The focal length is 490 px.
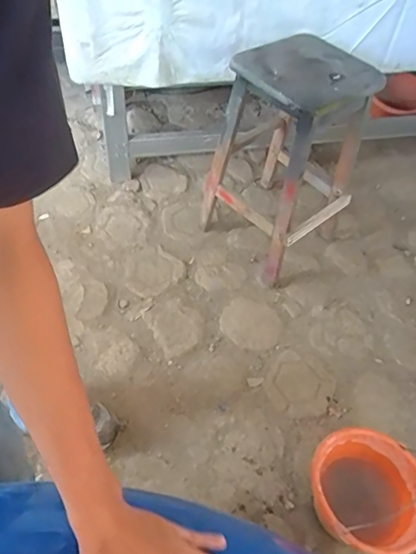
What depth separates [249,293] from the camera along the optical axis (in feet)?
4.69

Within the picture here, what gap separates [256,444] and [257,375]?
17.7 cm

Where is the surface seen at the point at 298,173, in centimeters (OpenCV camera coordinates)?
(22.8, -26.1, 122.8)

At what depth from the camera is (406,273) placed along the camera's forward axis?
1.50m

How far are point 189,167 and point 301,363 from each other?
78.1cm

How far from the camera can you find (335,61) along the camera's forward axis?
1180 millimetres

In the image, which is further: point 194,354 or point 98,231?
point 98,231

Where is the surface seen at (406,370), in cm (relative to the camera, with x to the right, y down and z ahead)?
(53.4, 25.2, 132.4)

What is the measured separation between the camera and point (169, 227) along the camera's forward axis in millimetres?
1580

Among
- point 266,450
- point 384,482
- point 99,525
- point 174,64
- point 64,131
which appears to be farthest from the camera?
point 174,64

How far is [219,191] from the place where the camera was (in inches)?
55.02

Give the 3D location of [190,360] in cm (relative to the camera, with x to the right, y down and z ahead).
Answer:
(-4.7, 22.7, 133.0)

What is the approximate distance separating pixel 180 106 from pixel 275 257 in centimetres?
77.5

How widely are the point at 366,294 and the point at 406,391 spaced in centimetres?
31.6

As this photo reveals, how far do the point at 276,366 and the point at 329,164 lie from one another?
2.887 feet

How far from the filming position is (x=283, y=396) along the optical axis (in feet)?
4.14

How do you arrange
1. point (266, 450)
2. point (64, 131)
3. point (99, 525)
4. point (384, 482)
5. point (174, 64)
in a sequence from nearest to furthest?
point (64, 131)
point (99, 525)
point (384, 482)
point (266, 450)
point (174, 64)

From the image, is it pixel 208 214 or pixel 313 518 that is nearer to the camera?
pixel 313 518

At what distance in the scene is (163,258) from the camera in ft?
4.97

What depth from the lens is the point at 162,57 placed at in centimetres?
132.1

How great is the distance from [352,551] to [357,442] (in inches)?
8.93

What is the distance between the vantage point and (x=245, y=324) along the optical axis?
137.6 cm

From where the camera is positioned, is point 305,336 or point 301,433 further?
point 305,336
